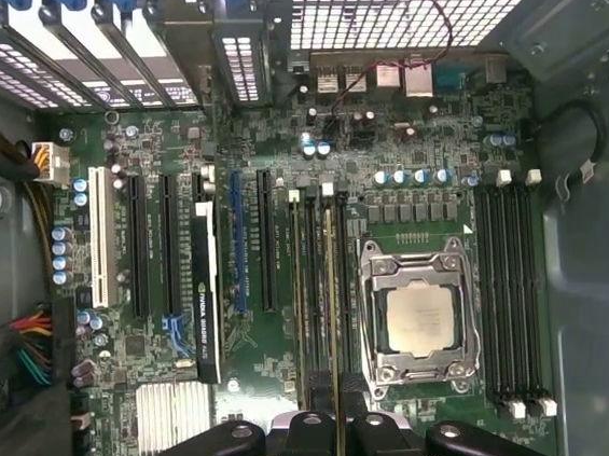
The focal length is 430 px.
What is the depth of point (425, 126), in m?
0.287
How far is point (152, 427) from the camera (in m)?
0.259
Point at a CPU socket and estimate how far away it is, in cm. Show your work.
Pixel: (418, 329)
Edge pixels: (412, 254), (423, 382)
Size in the image = √((423 - 412)² + (382 - 254)²) = 128 px
Physical size ≈ 8.3 cm
Depth = focal length · physical size / size in the image = 430 · 8.3 / 128 = 27.9 cm
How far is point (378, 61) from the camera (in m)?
0.259
